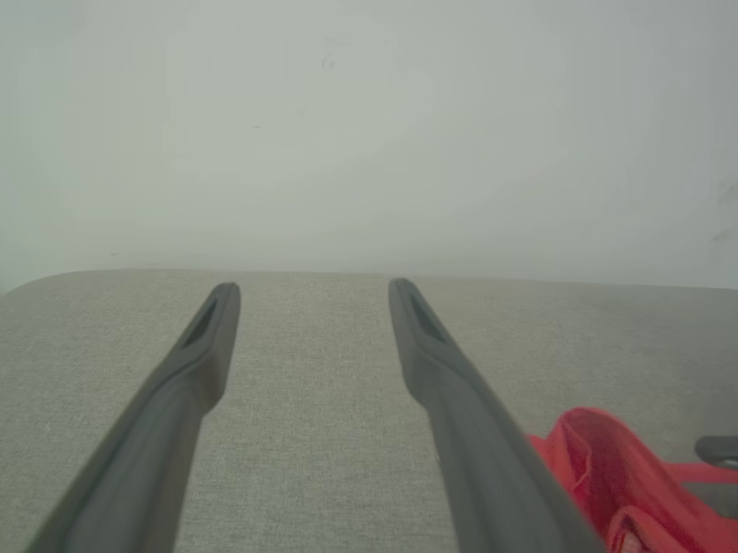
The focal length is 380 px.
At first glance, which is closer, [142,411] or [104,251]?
[142,411]

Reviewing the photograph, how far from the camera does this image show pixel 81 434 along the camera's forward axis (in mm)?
247

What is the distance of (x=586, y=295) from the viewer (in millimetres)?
502

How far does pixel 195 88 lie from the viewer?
1.739 feet

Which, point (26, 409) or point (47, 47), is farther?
point (47, 47)

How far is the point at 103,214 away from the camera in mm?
609

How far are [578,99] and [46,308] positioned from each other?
30.68 inches

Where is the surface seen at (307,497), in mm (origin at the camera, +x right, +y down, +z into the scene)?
(-38, 136, 231)

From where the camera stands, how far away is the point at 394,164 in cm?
61.5

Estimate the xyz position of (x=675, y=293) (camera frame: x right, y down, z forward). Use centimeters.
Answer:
(41.2, 2.2, 53.4)

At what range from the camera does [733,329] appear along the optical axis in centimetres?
45.1

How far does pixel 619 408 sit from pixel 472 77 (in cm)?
47.6

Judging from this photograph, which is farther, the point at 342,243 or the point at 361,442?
the point at 342,243

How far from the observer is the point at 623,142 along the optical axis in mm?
634

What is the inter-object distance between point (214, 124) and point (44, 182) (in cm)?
32.0

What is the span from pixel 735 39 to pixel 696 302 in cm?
42.3

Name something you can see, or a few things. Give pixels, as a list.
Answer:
- garment (612, 475)

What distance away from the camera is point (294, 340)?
1.171 feet
